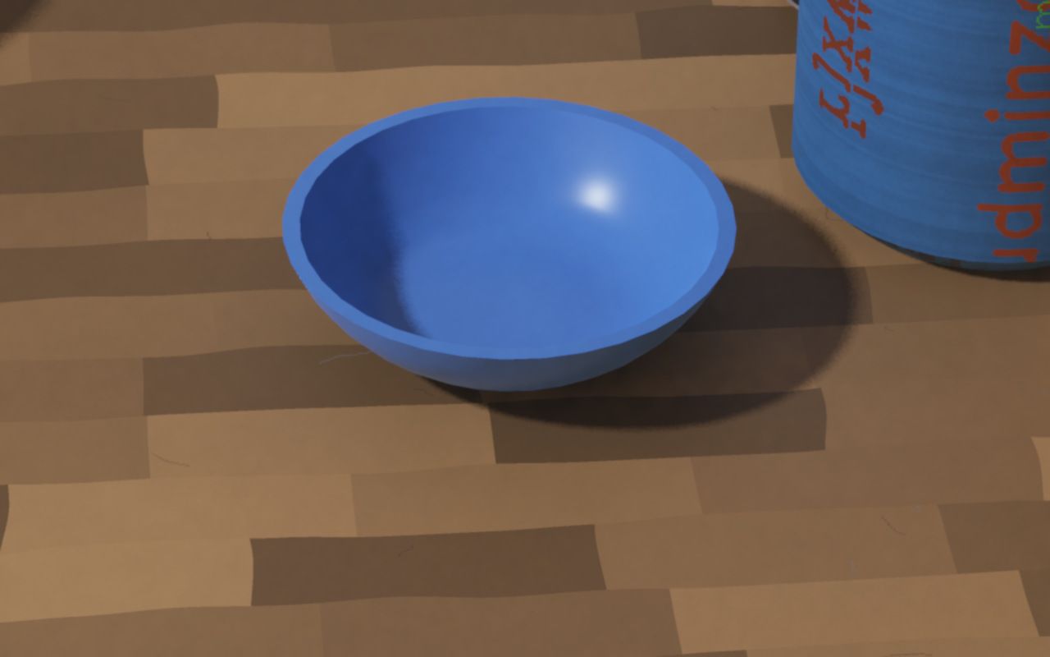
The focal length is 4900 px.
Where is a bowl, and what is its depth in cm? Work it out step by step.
Pixel: (509, 240)
Endpoints: (286, 250), (734, 237)
Size in pixels = √((734 − 286)² + (250 − 237)²) = 448 px
Real size ≈ 7.7 cm
Depth = focal length × real size / size in pixels = 4900 × 7.7 / 448 = 84.2 cm
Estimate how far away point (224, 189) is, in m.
0.886
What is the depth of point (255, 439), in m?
0.827
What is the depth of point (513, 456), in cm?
82.4
